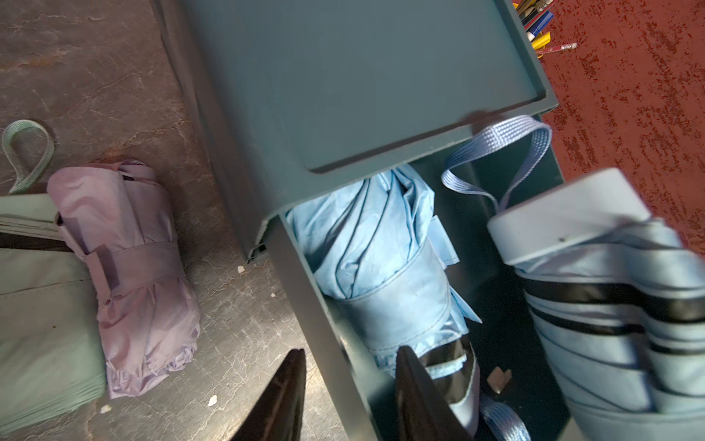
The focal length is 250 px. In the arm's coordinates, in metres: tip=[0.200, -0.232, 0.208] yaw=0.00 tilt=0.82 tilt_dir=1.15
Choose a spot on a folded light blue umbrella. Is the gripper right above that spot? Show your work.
Folded light blue umbrella: pixel (384, 267)
Going straight down, the gripper lands at: (277, 314)
Error right in the image ~ 0.012 m
Error up in the image ~ 0.033 m
Image right, in the arm's axes = (cos(yaw), sin(yaw)) = (cos(0.00), sin(0.00)) = (1.000, 0.000)
Image up, in the arm's axes = (-sin(yaw), cos(yaw)) = (0.000, 1.000)
Move = error right * image right + error up * image up = 0.012 * (1.000, 0.000) + 0.033 * (0.000, 1.000) = (0.012, 0.033) m
Goal = tip + move = (0.200, -0.232) + (0.012, 0.033) = (0.212, -0.199) m
Length of the move = sqrt(0.012**2 + 0.033**2) = 0.035 m
Lined up (within 0.02 m)? 0.035 >= 0.02, so no
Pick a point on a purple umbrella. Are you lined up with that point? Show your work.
Purple umbrella: pixel (129, 274)
Going straight down, the gripper lands at: (277, 314)
Error right in the image ~ -0.118 m
Error up in the image ~ 0.035 m
Image right, in the arm's axes = (cos(yaw), sin(yaw)) = (cos(0.00), sin(0.00)) = (1.000, 0.000)
Image up, in the arm's axes = (-sin(yaw), cos(yaw)) = (0.000, 1.000)
Move = error right * image right + error up * image up = -0.118 * (1.000, 0.000) + 0.035 * (0.000, 1.000) = (-0.118, 0.035) m
Goal = tip + move = (0.200, -0.232) + (-0.118, 0.035) = (0.082, -0.197) m
Length of the move = sqrt((-0.118)**2 + 0.035**2) = 0.123 m
Lined up (within 0.02 m)? 0.123 >= 0.02, so no
